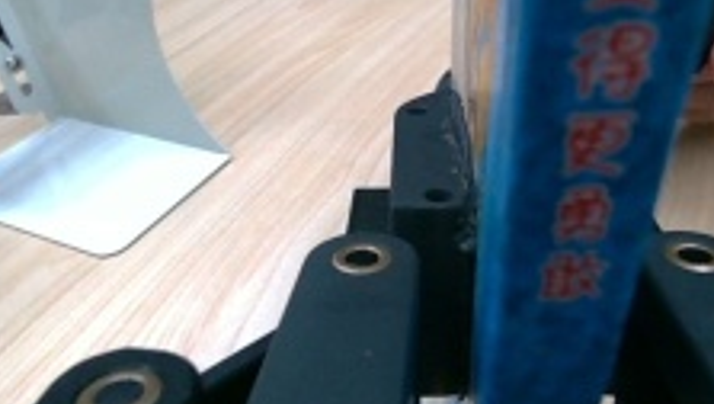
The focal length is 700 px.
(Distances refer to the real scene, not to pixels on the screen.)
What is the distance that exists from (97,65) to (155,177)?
7.3cm

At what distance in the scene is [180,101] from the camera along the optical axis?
1.220 ft

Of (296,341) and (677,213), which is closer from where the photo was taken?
(296,341)

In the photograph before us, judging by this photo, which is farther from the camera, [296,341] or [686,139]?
[686,139]

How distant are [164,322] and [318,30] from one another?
0.914 ft

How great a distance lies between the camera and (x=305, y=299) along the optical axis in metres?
0.072

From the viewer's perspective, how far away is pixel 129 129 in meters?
0.411

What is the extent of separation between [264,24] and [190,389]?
49.1cm

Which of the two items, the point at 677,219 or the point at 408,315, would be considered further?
the point at 677,219

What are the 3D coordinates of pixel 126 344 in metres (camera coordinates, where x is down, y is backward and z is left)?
(0.055, -0.282, 0.088)

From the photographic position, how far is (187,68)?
1.572ft

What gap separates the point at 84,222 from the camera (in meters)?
0.349

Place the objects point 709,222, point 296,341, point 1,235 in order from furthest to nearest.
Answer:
point 1,235 > point 709,222 > point 296,341

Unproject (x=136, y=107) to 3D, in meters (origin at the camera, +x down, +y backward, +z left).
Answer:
(-0.052, -0.394, 0.119)

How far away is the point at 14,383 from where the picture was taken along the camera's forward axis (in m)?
0.277

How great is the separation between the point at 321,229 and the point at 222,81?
17.8cm

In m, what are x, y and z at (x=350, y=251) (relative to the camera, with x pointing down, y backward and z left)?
(0.006, -0.079, 0.001)

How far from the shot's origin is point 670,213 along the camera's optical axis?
0.951ft

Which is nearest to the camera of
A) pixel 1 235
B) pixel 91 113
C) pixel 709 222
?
pixel 709 222

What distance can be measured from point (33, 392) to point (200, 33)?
0.323 meters

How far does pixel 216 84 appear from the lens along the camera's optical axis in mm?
455

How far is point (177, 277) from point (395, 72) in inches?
7.72

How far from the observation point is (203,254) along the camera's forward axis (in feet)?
1.045
